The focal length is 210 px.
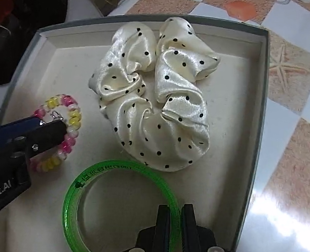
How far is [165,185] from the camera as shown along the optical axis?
0.12m

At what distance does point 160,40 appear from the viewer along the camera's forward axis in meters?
0.12

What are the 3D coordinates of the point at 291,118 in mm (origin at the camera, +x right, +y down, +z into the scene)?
(97, -8, 131)

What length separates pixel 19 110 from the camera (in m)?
0.18

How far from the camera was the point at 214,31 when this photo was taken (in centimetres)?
13.6

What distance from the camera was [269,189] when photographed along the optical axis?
121 mm

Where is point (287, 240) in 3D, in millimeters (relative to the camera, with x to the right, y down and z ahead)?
(88, 74, 106)

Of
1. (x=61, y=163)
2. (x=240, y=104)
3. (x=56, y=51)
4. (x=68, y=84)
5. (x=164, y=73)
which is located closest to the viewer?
(x=164, y=73)

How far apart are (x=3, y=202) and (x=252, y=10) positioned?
0.24 meters

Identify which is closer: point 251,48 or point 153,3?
point 251,48

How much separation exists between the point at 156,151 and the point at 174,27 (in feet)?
0.26

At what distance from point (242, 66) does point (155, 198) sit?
0.378ft

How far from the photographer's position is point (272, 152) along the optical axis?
0.419ft

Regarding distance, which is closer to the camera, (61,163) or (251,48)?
(251,48)

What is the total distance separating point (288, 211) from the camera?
11.2 centimetres

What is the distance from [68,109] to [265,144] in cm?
15.7

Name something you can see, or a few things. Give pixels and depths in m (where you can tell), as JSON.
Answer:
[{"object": "cream scrunchie", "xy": [159, 96], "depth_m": 0.121}, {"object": "clear green bangle", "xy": [97, 180]}, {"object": "bracelet", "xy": [65, 111]}, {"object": "white box", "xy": [234, 89], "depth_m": 0.143}]

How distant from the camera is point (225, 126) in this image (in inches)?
5.40
